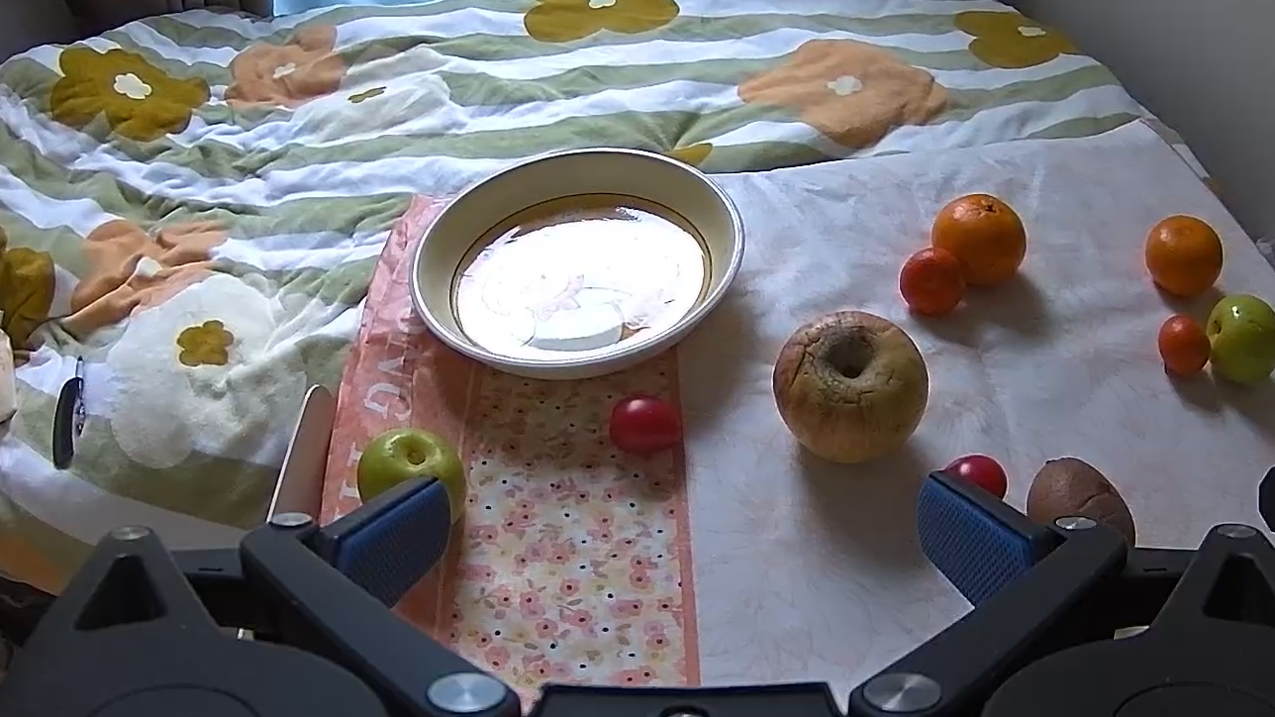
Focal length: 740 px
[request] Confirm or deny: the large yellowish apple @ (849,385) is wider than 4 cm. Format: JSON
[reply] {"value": true}
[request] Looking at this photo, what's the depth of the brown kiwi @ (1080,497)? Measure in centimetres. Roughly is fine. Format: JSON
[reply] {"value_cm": 29}
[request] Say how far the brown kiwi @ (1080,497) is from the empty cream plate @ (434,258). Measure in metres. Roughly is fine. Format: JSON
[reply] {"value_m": 0.39}
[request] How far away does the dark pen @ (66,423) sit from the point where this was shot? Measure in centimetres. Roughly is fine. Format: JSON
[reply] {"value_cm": 60}
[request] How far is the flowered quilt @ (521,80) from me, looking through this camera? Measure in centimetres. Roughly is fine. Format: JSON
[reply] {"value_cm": 104}
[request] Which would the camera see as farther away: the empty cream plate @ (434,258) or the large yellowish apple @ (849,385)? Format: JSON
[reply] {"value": "empty cream plate"}
